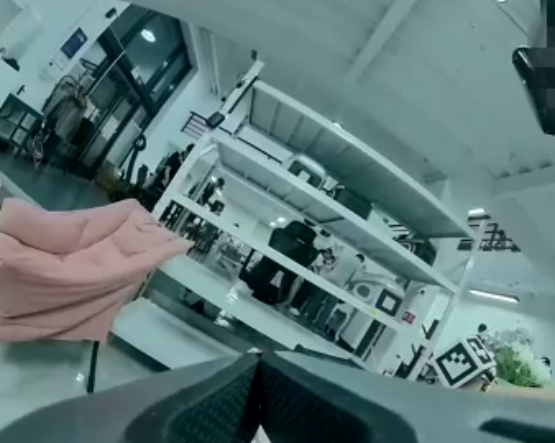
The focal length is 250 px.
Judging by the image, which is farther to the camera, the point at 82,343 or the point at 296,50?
the point at 296,50

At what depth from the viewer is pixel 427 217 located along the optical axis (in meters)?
1.789

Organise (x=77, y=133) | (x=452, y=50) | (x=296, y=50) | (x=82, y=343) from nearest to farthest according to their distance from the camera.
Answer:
1. (x=82, y=343)
2. (x=452, y=50)
3. (x=296, y=50)
4. (x=77, y=133)

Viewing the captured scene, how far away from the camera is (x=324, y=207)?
1.583 metres

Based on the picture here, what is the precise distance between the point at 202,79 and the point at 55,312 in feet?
25.790

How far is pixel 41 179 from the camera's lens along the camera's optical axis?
2.742m

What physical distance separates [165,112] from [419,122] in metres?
6.506

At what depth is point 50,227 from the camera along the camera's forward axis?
3.038 ft

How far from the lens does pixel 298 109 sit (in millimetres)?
1466

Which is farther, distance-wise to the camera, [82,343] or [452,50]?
[452,50]

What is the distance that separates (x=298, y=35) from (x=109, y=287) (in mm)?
2567

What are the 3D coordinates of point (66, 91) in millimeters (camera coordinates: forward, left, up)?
(3066, 3473, 2262)

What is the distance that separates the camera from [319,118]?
1486mm

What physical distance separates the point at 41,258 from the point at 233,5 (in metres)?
2.702

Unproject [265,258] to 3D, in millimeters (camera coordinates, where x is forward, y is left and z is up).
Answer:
(2429, 119, -366)

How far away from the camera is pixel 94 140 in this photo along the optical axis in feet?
14.806

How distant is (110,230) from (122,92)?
5.392 meters

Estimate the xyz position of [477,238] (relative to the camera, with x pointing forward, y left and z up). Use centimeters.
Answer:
(161.8, -150.2, -11.5)

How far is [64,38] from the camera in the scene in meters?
2.449

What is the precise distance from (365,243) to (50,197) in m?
3.712

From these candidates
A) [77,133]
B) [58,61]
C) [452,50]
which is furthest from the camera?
[77,133]

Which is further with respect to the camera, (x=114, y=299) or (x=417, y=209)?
(x=417, y=209)

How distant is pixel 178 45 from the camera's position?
575.6 centimetres
